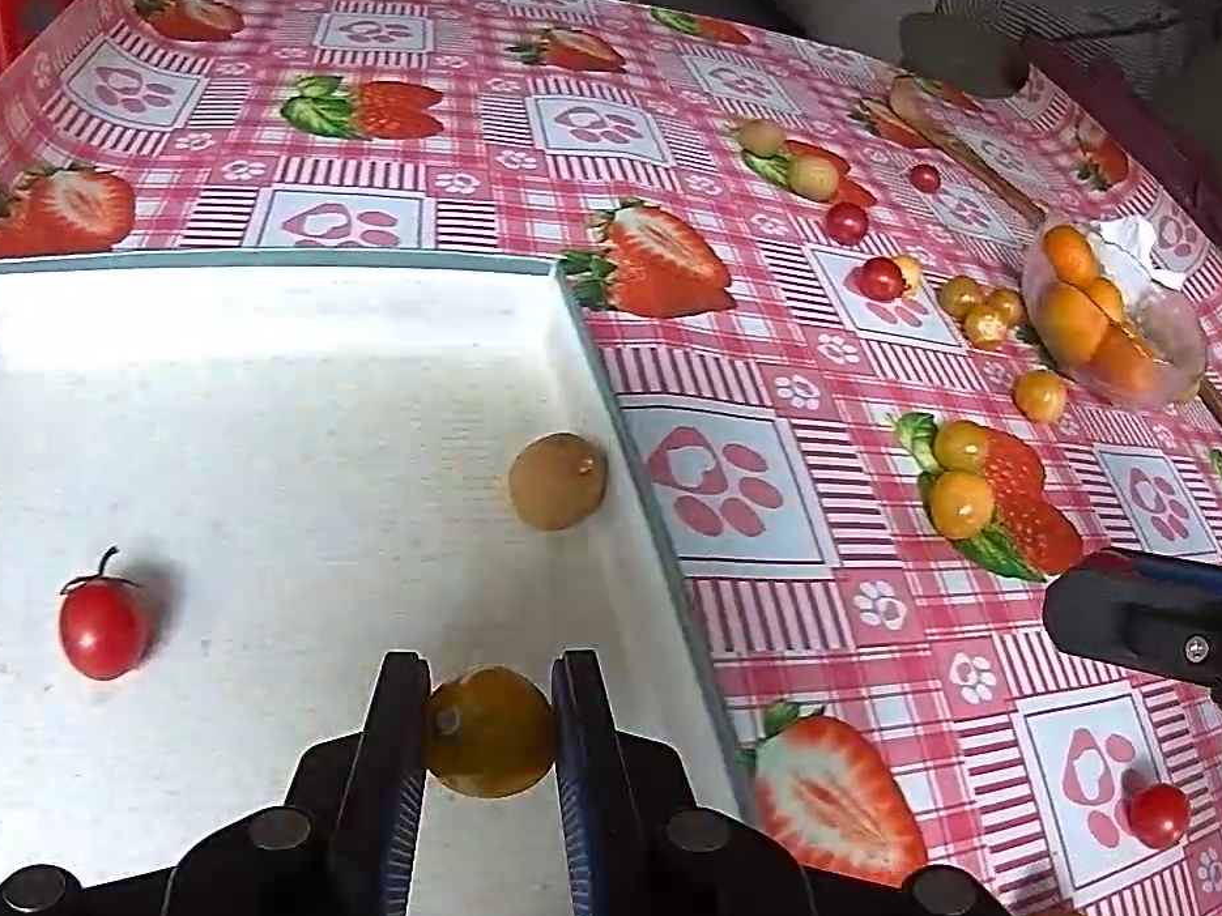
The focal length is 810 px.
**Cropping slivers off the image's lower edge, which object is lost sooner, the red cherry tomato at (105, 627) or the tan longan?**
The red cherry tomato.

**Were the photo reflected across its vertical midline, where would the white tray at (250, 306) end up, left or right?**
Right.

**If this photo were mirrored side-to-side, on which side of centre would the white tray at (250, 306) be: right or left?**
Right.

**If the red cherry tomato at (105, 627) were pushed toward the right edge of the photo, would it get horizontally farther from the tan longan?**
No.

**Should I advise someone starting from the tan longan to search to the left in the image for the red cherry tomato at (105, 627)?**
Yes.

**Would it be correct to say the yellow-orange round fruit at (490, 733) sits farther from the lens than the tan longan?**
No.

